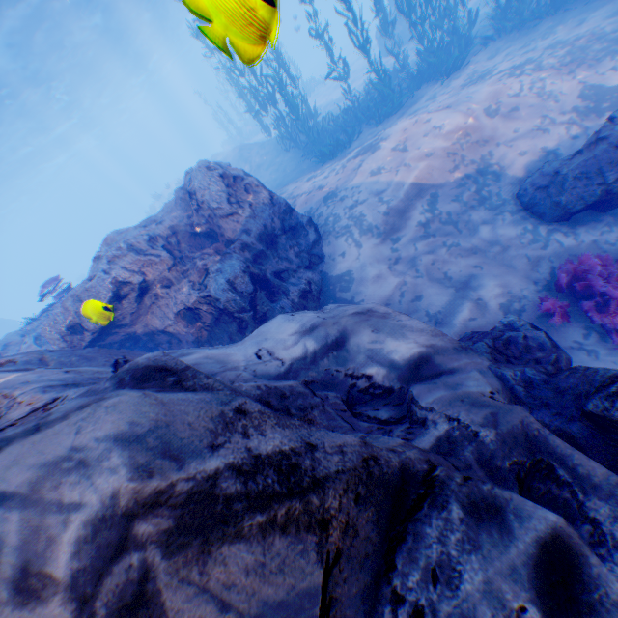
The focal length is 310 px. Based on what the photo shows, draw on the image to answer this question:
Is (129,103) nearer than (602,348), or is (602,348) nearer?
(602,348)

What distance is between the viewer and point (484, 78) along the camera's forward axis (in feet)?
31.6

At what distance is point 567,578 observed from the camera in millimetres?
1262

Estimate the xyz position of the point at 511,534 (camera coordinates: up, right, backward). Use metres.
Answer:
(-0.99, 0.89, -1.36)

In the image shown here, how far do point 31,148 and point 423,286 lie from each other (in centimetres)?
4492

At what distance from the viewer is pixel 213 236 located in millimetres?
7488

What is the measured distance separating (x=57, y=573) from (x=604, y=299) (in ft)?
21.8

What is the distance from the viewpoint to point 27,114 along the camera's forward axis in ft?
84.1

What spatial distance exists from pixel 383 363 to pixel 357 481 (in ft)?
7.10

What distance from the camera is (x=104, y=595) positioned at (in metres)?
1.04

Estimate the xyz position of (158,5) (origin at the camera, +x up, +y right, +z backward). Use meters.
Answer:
(26.74, -13.22, -27.20)

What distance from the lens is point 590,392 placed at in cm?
266

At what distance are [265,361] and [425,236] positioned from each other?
4.69 meters

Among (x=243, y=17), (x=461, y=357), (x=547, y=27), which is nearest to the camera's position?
(x=243, y=17)

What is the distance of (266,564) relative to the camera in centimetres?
119

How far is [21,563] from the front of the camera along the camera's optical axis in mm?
1053

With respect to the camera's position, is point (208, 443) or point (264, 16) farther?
point (264, 16)

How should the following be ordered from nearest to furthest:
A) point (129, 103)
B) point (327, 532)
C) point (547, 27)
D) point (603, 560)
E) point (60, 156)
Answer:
point (327, 532) → point (603, 560) → point (547, 27) → point (60, 156) → point (129, 103)

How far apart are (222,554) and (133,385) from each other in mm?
1100

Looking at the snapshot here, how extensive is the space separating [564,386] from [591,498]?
1.19 metres

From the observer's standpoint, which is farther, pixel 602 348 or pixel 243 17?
pixel 602 348

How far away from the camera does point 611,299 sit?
467cm

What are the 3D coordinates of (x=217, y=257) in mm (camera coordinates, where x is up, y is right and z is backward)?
(1094, -1932, -6543)
